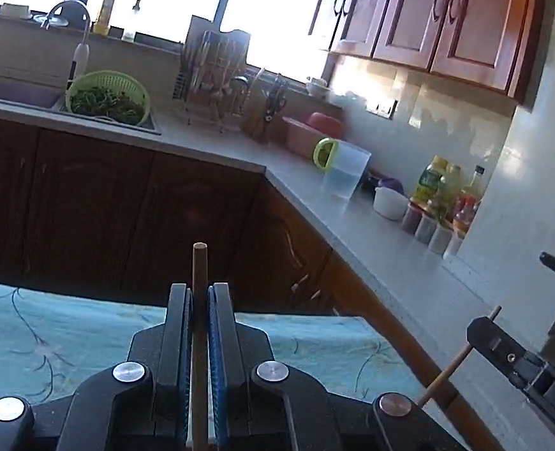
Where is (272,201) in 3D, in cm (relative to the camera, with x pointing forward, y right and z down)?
(118.5, -1.6, -6.9)

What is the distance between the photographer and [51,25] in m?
1.297

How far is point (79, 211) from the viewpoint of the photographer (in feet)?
3.434

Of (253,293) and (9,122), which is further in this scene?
(253,293)

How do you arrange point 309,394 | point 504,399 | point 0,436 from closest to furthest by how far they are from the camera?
point 0,436, point 309,394, point 504,399

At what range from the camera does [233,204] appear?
3.881ft

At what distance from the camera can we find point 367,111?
1.798 m

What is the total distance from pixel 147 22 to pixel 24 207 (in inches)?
37.63

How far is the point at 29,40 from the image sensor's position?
127.3 centimetres

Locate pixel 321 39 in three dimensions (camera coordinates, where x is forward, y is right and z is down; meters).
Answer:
(1.706, 0.228, -0.831)

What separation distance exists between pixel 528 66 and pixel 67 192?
128.9 centimetres

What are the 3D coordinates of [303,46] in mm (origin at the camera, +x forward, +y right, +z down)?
(1709, 145, -797)

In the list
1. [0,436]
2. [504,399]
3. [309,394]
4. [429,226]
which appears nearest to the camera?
[0,436]

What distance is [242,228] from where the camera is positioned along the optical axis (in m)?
1.227

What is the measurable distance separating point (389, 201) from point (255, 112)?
0.707m

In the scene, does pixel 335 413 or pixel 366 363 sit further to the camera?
pixel 366 363

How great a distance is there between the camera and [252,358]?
87mm

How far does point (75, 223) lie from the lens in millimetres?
1057

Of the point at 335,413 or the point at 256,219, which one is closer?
the point at 335,413

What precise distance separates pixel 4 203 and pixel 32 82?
648 millimetres

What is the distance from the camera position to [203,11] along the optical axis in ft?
4.988

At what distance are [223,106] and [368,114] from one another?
68.2 cm
